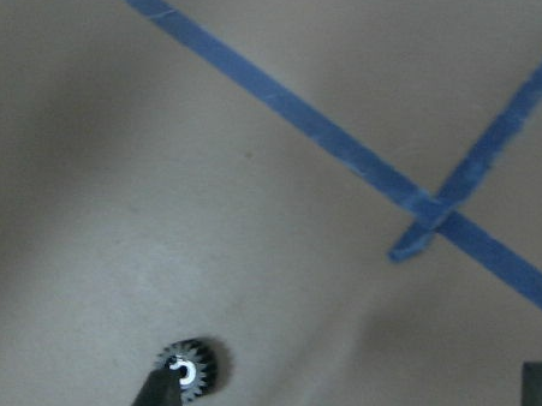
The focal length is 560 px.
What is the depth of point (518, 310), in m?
0.186
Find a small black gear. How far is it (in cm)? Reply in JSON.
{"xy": [190, 357], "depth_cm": 21.0}
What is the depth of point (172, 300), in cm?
21.6
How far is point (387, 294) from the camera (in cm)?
19.7
